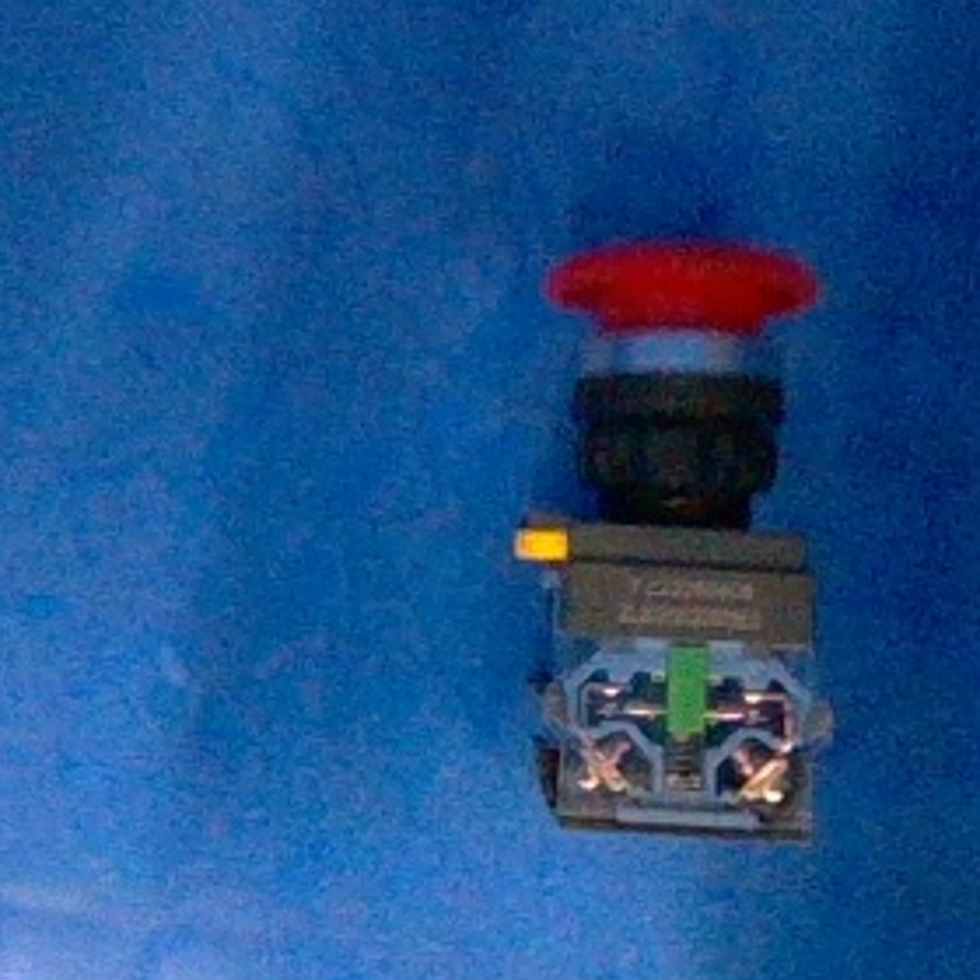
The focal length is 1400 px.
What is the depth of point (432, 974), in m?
0.223
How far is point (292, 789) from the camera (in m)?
0.232
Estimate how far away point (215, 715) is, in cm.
23.4
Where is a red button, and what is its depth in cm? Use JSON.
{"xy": [645, 285], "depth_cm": 22.0}
